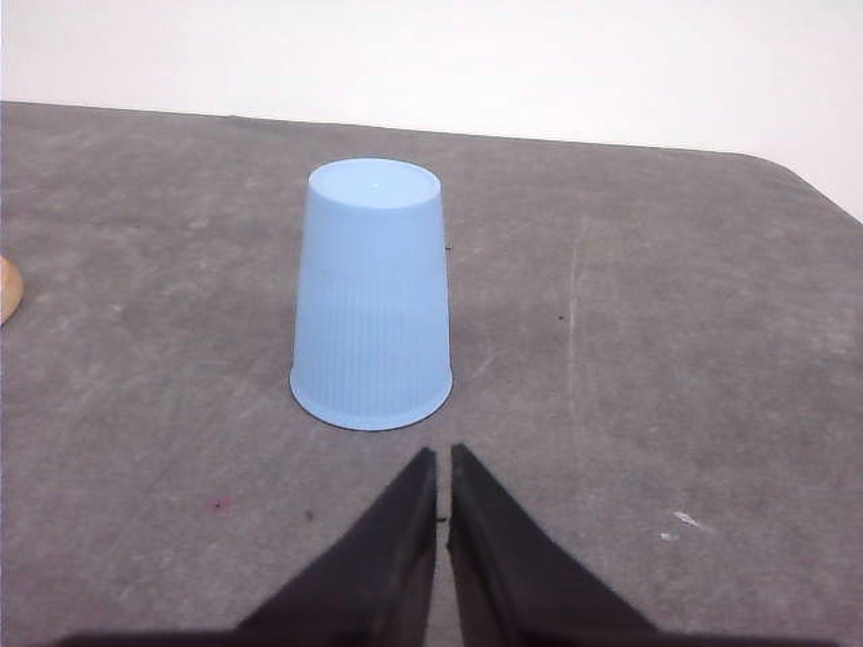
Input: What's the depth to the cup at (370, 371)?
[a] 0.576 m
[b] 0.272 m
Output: b
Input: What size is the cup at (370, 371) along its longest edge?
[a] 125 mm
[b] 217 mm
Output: a
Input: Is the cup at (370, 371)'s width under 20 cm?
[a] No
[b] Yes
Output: b
